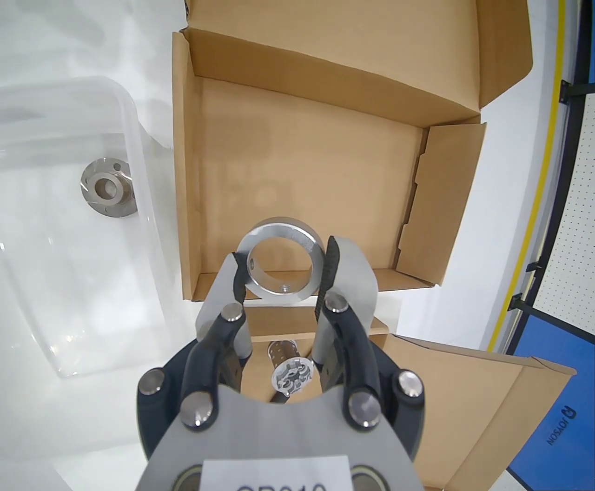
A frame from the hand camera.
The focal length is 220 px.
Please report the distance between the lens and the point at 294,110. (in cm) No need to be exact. ~25 cm
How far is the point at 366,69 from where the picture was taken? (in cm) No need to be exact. ~19 cm
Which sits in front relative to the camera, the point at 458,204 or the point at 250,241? The point at 250,241
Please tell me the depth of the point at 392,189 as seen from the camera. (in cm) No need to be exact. ~32 cm
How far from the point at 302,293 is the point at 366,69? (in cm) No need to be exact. ~21 cm
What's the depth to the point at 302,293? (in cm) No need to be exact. ~13 cm
